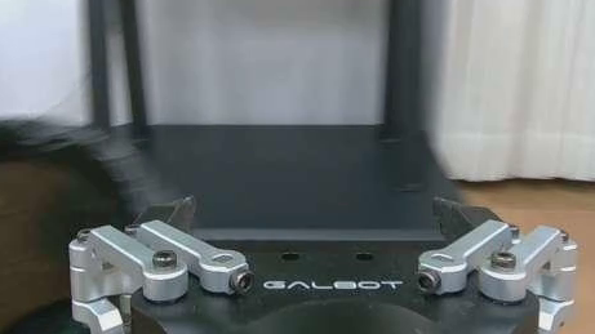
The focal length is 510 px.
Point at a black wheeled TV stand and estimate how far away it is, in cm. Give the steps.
Pixel: (352, 179)
Opposite edges: (88, 16), (421, 2)
Size in pixels = √((421 − 88)² + (16 − 2)²) = 333 px
Real size ≈ 54.4 cm
Depth = focal length × real size ÷ size in pixels = 510 × 54.4 ÷ 333 = 83.3 cm
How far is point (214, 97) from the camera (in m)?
1.171
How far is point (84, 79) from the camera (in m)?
1.171
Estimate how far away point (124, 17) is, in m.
0.977
